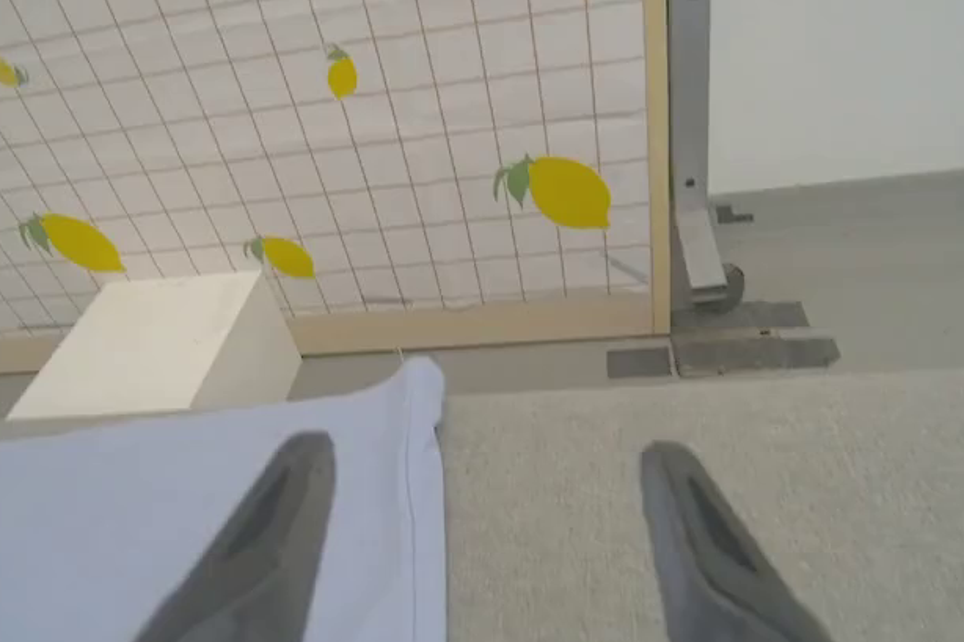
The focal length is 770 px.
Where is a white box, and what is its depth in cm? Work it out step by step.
Position in the image: (178, 344)
Edge pixels: (52, 355), (291, 334)
Span in the image = √((291 − 52)² + (355 − 334)²) = 240 px
Actual span ≈ 26.9 cm
Distance = focal length × actual span / span in the image = 770 × 26.9 / 240 = 86.3 cm
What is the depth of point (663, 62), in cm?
68.5
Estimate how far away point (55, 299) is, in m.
0.989
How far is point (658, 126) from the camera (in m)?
0.726
